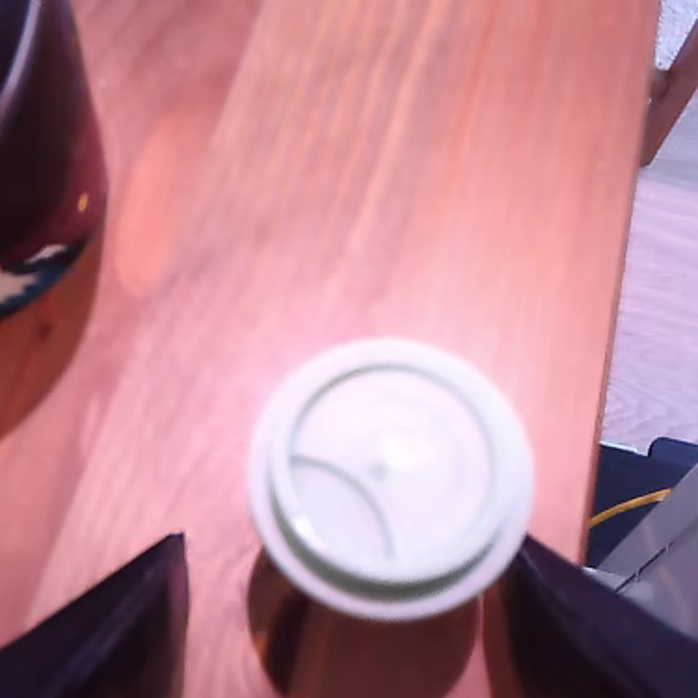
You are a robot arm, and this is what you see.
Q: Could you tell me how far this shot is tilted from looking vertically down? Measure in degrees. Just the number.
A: 25
